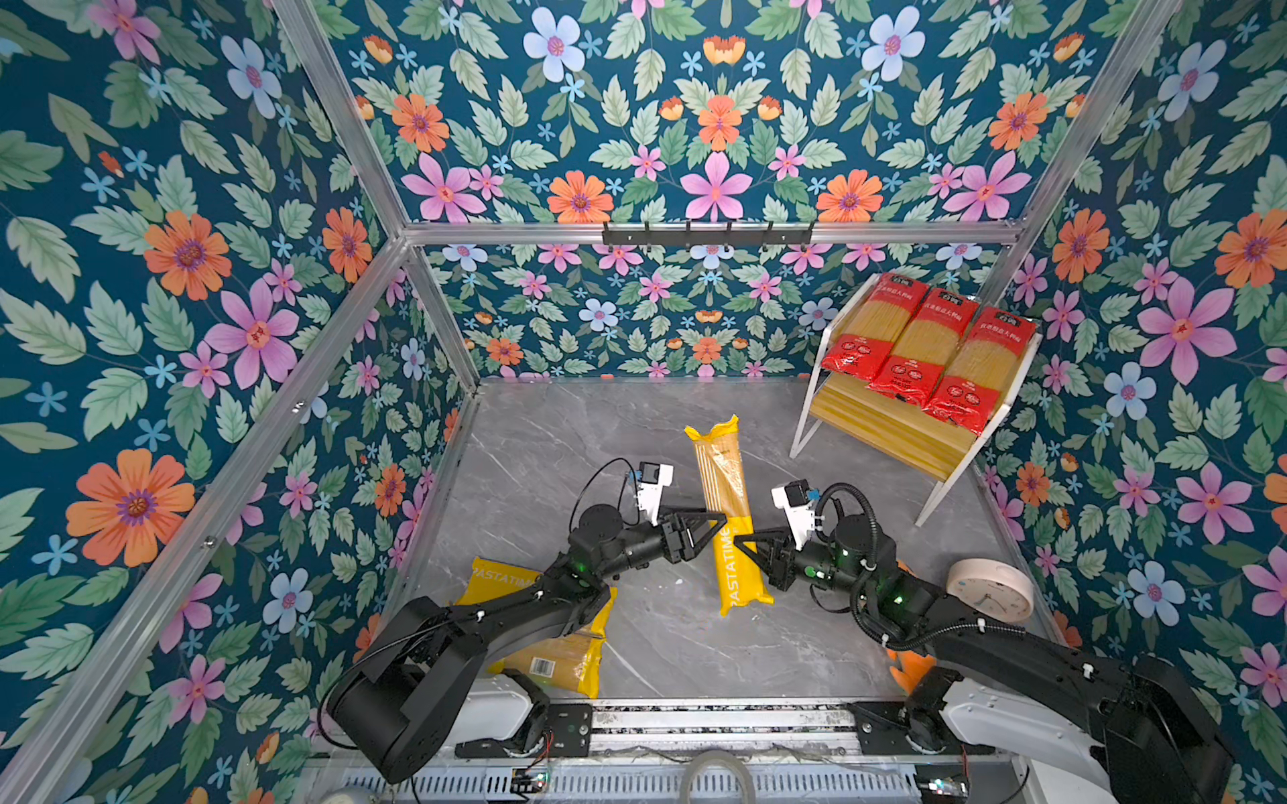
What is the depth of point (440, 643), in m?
0.478
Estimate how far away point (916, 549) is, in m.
0.968
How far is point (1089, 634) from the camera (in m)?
0.829
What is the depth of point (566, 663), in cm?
79.8
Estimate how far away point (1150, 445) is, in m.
0.720
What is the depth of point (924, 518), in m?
0.956
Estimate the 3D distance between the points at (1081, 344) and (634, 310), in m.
0.848
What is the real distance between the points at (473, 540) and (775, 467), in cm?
63.8
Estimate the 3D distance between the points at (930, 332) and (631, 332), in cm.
64.1
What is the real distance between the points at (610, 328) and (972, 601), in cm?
90.7
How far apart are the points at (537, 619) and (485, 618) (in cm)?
7.7
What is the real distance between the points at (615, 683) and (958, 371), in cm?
74.0
